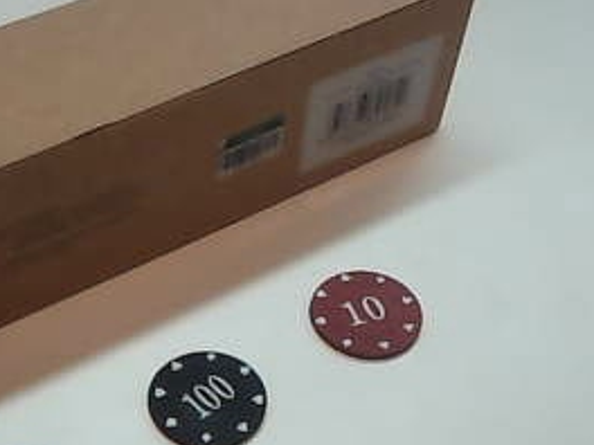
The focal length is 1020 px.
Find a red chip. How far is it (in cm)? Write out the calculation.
Pixel: (363, 313)
Edges: (309, 315), (421, 315)
Apparent size = 421 - 309 = 112 px
Real size ≈ 3.9 cm
Depth = focal length × real size / apparent size = 1020 × 3.9 / 112 = 35.5 cm
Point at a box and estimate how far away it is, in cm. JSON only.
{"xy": [23, 153], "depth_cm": 30.2}
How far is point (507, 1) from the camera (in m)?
0.47
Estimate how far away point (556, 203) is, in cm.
38.6
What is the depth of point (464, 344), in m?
0.34
